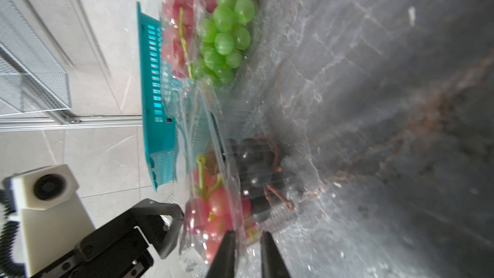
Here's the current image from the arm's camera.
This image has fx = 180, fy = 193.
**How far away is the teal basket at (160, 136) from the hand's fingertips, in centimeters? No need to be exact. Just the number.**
20

